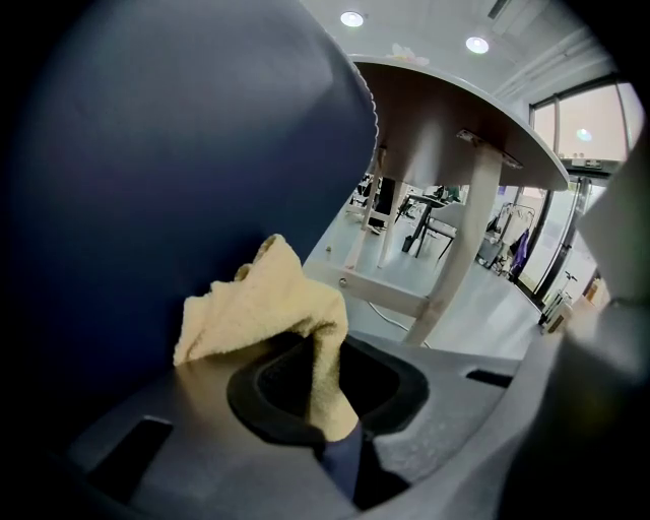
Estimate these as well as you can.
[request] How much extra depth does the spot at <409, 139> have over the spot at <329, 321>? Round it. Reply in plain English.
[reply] Roughly 0.17m farther from the camera.
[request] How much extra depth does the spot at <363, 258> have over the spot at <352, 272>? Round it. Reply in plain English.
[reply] Roughly 1.19m farther from the camera.
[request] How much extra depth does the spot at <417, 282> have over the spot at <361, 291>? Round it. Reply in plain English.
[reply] Roughly 1.01m farther from the camera.
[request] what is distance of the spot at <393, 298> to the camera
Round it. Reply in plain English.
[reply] The depth is 0.26m.
